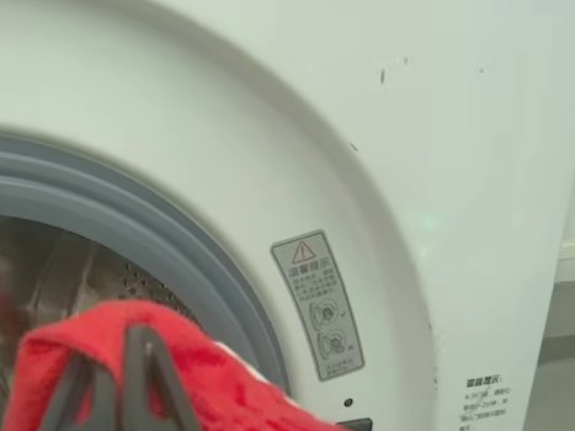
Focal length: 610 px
What's the straight distance from point (448, 97) over to point (47, 187)? I need it in cm.

Somewhere around 17.2 centimetres.

Tell me the distance between the camera and point (47, 187). I need it in cm.

It's roughly 22.6 centimetres from the lens.

What's the range from the camera to point (349, 132)? I need it in cm.

The depth is 26.4 centimetres.

point (564, 373) further from lens than point (475, 148)

yes

